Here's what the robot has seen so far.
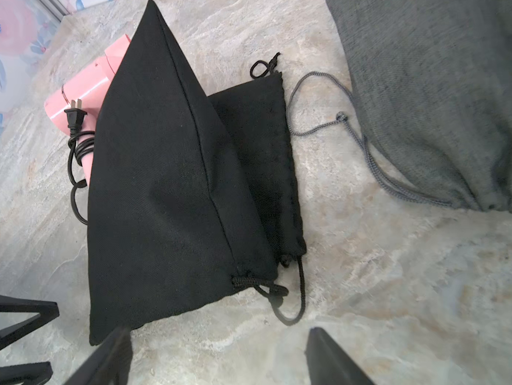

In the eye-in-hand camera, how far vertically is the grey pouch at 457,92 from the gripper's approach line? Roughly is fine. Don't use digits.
Up three inches
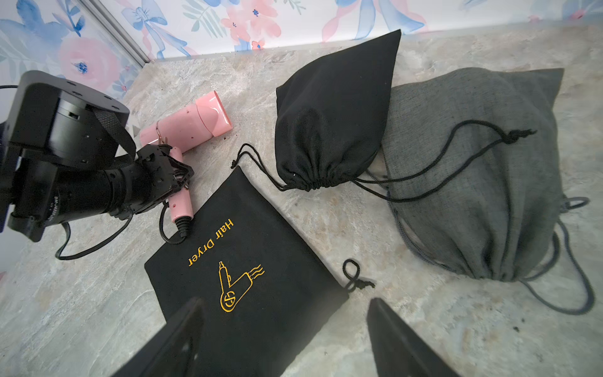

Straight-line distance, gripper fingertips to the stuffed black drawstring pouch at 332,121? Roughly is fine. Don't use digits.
Nine inches
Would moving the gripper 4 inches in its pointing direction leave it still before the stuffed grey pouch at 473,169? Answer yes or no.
Yes
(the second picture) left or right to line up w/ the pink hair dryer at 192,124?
Left
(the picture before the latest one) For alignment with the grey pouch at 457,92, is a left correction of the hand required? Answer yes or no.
No
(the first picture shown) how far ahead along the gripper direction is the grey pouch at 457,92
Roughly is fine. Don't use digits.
Five inches
